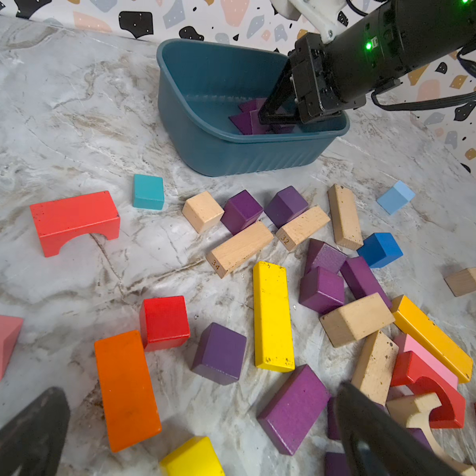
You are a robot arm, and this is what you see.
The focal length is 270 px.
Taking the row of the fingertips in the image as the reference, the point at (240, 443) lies below it.
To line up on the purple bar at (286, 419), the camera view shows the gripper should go down.
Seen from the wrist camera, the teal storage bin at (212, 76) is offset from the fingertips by 14 mm right.
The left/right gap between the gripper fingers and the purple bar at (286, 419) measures 61 mm right.
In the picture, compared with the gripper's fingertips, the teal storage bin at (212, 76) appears higher.
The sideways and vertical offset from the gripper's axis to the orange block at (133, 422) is 40 mm left and 66 mm down.
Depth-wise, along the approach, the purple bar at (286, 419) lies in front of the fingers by 56 mm.
